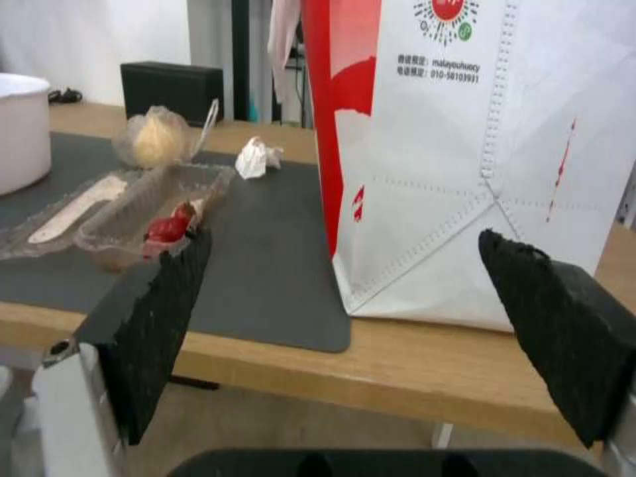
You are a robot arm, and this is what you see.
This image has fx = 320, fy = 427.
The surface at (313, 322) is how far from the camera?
288 mm
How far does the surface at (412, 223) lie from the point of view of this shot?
263 mm
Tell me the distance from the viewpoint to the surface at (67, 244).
316 mm
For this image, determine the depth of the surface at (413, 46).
232 mm
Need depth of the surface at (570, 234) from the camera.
255 mm
